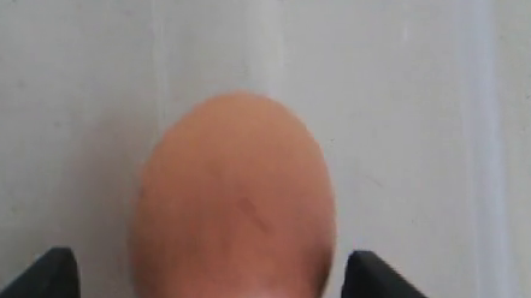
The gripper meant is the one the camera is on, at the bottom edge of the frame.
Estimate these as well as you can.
What two moves in the plane normal to the approach direction would put the TCP in line with the egg seen at (232, 230)? 0.4 cm right; 1.7 cm up.
